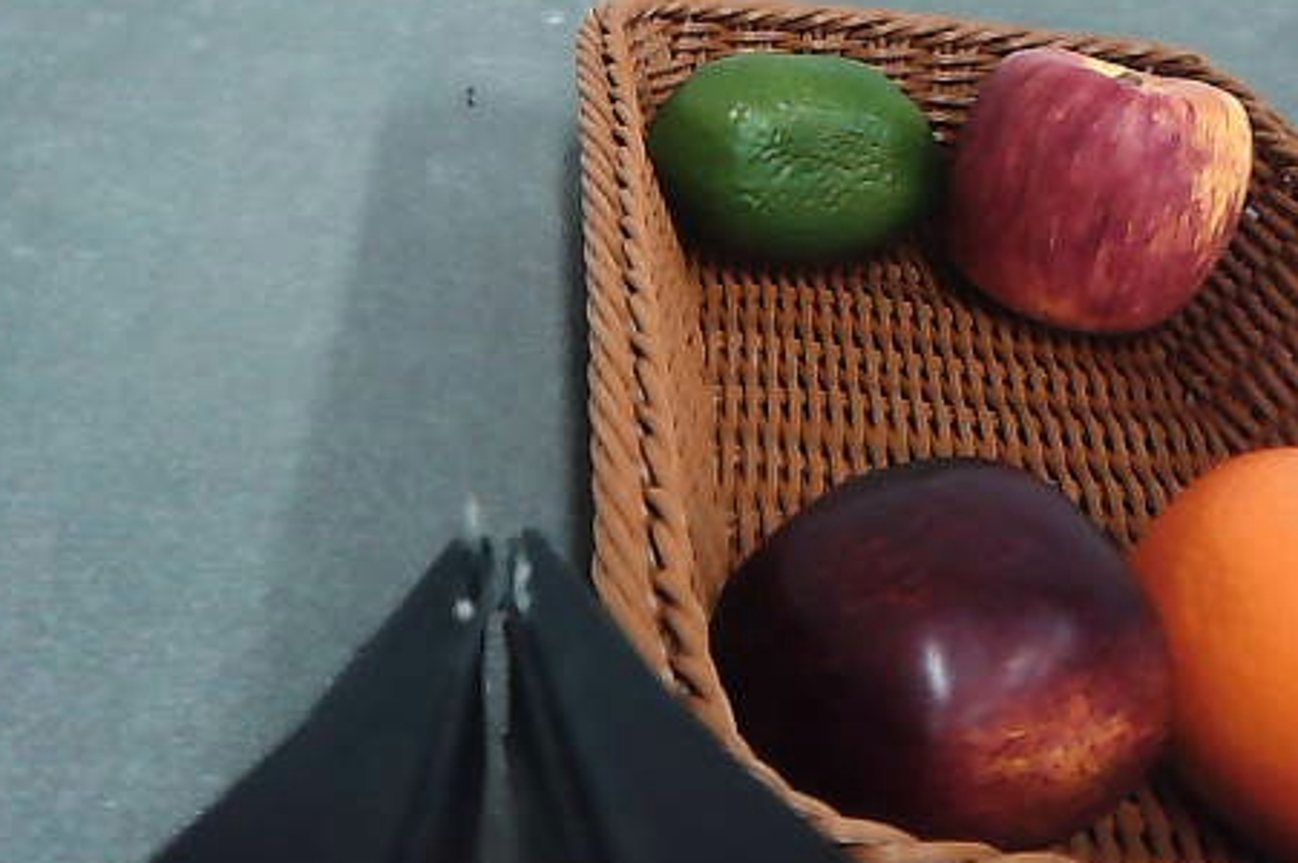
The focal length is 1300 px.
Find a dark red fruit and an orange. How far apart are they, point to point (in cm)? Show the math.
Dark red fruit: pixel (948, 642), depth ≈ 19.0 cm
Orange: pixel (1290, 642), depth ≈ 20.4 cm
Offset across the image ≈ 5.8 cm
Depth offset = 20.4 - 19.0 = 1.4 cm
Straight-line distance = √(offset across the image² + depth offset²) = √(5.8² + 1.4²) = 6.0 cm
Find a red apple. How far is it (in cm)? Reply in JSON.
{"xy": [1095, 185], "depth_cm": 32.1}
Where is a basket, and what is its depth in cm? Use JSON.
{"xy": [631, 349], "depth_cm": 24.6}
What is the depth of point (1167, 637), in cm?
20.5
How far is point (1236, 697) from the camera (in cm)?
20.7
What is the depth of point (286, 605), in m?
0.266
